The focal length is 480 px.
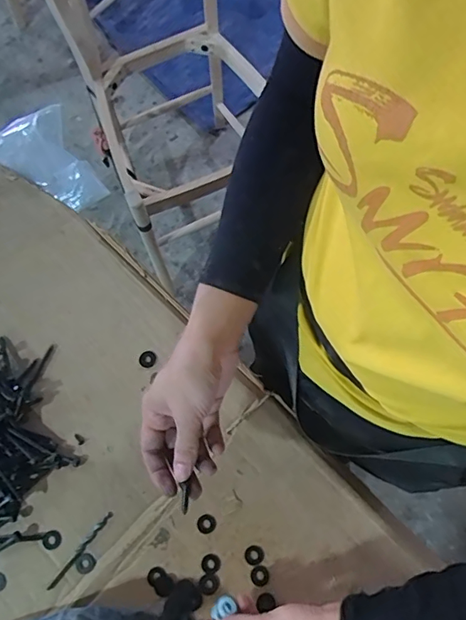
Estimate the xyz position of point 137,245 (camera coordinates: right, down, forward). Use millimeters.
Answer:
(-309, -206, 1544)

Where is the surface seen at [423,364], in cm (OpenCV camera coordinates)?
(10.5, 3.0, 26.7)

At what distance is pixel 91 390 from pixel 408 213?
44.0cm

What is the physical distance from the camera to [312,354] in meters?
0.395

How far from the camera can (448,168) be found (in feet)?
0.594

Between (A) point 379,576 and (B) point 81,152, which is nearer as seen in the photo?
(A) point 379,576

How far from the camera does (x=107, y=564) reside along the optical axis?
48.6 cm

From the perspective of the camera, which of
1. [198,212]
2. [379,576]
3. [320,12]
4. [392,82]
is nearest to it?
[392,82]

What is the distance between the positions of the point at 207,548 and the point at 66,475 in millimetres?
173

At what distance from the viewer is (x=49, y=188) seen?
627 millimetres

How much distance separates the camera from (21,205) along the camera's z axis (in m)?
0.619

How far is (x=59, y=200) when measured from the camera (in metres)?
0.629

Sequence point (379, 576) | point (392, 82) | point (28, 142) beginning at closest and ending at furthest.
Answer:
point (392, 82) < point (379, 576) < point (28, 142)

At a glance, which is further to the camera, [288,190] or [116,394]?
[116,394]

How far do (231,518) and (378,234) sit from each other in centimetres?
37.4

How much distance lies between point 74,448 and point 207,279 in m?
0.273

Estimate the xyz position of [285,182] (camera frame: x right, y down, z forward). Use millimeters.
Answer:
(42, -103, 391)

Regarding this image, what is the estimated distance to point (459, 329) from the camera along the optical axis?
0.216m

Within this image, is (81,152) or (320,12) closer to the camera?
(320,12)

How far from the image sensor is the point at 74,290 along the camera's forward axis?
59.0cm

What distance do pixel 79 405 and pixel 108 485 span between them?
0.095 meters

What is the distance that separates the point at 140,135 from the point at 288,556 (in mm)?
1495

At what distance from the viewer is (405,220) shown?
208 millimetres
